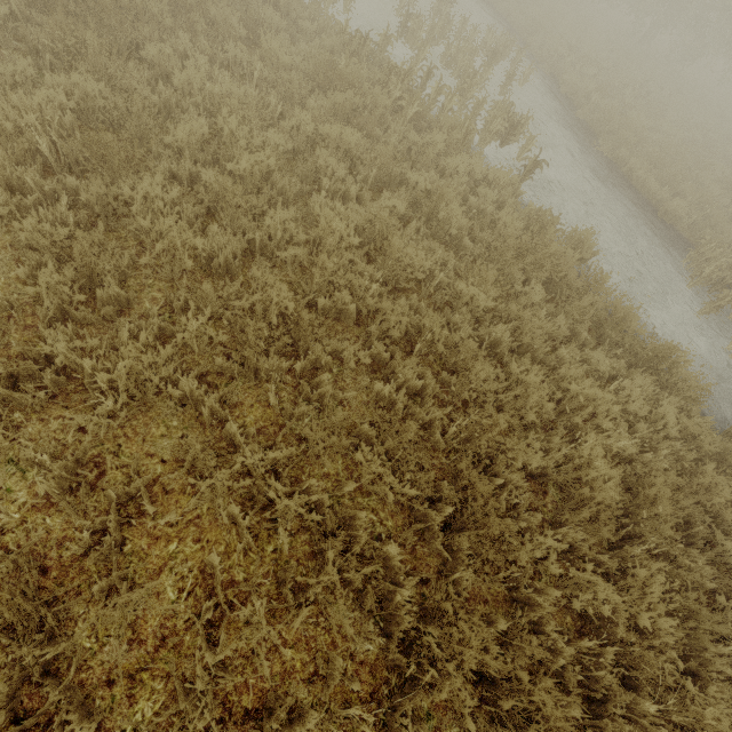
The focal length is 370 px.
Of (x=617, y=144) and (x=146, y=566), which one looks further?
(x=617, y=144)

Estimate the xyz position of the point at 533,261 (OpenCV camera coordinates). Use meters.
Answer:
(2.60, -1.62, 5.68)

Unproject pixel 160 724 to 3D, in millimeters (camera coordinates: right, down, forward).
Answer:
(-1246, 2176, 2221)

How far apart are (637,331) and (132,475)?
661 cm

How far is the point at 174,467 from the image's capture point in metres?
2.93

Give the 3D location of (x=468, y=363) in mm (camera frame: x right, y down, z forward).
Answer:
(1172, -33, 4191)

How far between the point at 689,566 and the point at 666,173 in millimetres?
12000

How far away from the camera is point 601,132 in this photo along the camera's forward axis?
39.4 ft

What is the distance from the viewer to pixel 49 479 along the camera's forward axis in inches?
94.2

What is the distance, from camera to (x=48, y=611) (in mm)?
2201

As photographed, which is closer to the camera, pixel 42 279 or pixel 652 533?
pixel 42 279

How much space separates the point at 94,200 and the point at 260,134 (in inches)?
98.1

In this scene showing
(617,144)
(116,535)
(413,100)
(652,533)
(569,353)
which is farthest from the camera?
(617,144)

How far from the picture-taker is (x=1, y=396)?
2559 millimetres

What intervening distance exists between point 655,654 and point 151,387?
4.77 m

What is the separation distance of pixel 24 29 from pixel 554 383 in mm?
7691

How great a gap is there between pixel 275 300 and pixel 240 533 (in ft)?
6.44

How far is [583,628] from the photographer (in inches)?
136

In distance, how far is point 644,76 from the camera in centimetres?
1753

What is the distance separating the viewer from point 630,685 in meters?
3.28

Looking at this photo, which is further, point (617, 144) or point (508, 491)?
point (617, 144)

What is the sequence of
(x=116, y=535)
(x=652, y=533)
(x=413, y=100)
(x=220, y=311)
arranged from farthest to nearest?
1. (x=413, y=100)
2. (x=652, y=533)
3. (x=220, y=311)
4. (x=116, y=535)

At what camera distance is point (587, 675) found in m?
3.23
